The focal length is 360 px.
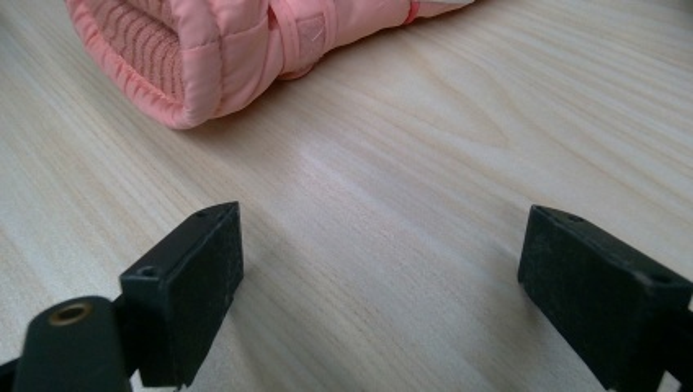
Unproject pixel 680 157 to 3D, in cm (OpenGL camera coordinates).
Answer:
(11.7, 1.4, -12.3)

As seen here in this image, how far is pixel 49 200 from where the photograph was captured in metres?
0.12

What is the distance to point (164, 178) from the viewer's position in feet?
0.40

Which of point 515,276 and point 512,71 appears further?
point 512,71

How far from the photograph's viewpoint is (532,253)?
86 mm

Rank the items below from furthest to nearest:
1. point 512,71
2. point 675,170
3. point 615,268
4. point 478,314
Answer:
point 512,71, point 675,170, point 478,314, point 615,268

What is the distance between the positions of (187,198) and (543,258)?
105mm

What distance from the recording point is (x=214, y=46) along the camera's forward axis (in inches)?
3.62

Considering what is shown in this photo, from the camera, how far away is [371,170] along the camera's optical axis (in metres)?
0.12

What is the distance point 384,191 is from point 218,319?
6.4 centimetres

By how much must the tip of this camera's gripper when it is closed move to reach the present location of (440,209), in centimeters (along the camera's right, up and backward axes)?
(2.2, 0.4, -0.2)

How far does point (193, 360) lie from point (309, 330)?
0.117 feet

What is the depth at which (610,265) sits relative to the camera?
2.50 inches

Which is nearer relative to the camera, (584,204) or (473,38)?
(584,204)

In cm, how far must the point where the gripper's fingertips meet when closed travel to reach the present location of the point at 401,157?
2.7

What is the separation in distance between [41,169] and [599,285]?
16.7 centimetres

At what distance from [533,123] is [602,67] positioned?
0.151ft

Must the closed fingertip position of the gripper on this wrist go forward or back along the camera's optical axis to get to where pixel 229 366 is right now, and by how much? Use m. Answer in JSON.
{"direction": "back", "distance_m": 0.020}

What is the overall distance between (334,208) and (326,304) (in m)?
0.03

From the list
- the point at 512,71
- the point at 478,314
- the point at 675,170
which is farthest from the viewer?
the point at 512,71

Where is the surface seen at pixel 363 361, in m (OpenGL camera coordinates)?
(0.005, -0.043, -0.093)

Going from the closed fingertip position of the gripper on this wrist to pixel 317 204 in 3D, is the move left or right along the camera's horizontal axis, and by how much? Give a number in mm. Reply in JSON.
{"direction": "left", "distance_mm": 18}

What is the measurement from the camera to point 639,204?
0.11m

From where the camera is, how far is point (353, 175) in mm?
121

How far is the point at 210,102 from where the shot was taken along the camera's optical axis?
100 millimetres

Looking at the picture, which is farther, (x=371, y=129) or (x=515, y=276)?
(x=371, y=129)

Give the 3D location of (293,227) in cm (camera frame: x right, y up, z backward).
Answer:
(-1.6, -1.0, -11.2)
